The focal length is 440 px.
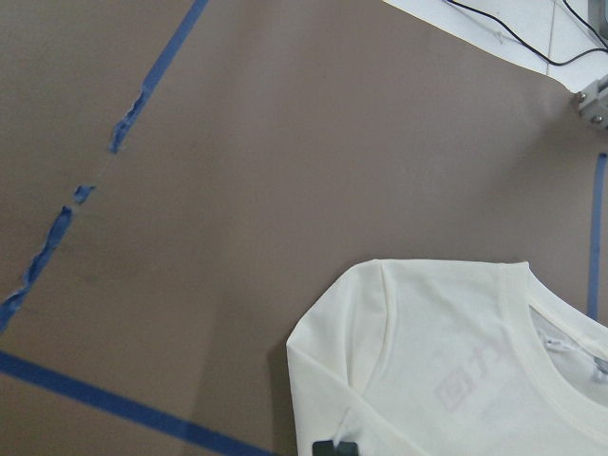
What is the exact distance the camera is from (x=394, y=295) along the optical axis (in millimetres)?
323

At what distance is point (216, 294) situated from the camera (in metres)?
0.291

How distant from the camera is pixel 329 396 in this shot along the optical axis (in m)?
0.262

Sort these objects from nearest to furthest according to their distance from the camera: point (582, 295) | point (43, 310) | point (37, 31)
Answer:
1. point (43, 310)
2. point (37, 31)
3. point (582, 295)

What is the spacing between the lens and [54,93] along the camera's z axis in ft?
1.024

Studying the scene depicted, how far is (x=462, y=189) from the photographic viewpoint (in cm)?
37.3

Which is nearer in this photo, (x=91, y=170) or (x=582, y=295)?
(x=91, y=170)

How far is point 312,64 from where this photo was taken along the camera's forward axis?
0.379 m

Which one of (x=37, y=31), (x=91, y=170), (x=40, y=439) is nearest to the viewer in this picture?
(x=40, y=439)

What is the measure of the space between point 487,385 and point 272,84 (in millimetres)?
283

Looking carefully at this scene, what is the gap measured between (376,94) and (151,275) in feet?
0.790

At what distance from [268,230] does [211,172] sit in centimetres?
6.0

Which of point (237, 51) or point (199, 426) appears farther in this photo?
point (237, 51)

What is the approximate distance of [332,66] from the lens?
1.261ft

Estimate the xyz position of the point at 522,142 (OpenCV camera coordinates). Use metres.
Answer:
(0.201, -0.082, 0.409)

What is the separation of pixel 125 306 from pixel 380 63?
0.295m

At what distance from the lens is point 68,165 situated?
297 millimetres

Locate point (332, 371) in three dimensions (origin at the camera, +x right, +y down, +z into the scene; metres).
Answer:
(0.017, 0.090, 0.281)

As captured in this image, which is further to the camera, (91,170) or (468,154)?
(468,154)

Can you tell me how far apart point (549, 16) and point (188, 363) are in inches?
28.05

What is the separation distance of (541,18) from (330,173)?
52.8cm

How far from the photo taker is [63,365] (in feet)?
0.840

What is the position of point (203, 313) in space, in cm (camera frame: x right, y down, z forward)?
(-6.5, 5.3, 28.5)
